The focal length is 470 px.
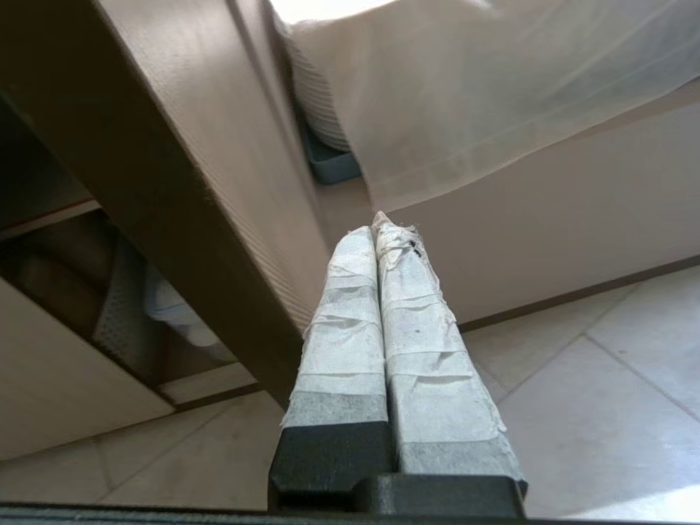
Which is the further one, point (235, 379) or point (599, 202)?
point (235, 379)

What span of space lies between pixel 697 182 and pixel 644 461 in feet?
1.470

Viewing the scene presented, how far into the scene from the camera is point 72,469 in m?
0.976

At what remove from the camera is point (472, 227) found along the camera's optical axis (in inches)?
28.53

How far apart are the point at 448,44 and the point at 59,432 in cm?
100.2

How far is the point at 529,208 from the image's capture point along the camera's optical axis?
71.4 centimetres

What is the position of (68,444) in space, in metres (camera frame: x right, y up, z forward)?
(-0.630, -0.408, 1.017)

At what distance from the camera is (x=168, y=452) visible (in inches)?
37.46

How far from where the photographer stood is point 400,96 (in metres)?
0.603

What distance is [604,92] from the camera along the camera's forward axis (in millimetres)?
615

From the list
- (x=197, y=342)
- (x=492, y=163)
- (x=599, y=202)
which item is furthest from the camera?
(x=197, y=342)

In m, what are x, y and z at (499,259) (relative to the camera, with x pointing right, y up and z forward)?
(0.252, 0.005, 0.800)

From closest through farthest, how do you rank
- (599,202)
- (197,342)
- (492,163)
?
(492,163), (599,202), (197,342)

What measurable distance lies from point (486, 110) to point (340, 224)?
246mm

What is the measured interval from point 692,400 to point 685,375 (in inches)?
1.80

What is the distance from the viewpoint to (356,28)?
0.550m

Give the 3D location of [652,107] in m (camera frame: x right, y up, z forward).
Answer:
(0.400, 0.205, 0.623)

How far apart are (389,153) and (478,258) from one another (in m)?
0.256

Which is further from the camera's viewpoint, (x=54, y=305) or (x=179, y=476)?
(x=179, y=476)

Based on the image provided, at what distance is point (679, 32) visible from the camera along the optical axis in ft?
1.921

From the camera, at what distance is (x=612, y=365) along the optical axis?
2.832 feet

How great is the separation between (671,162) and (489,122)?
0.302 m
